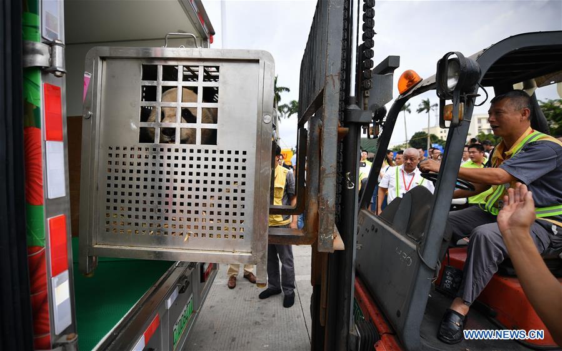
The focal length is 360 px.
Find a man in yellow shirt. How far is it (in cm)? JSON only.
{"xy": [276, 249], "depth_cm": 363.0}
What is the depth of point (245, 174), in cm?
154.0
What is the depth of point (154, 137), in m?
1.561
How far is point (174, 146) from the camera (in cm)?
153.0
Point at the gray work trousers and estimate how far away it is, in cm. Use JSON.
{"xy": [486, 247], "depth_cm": 181.8}
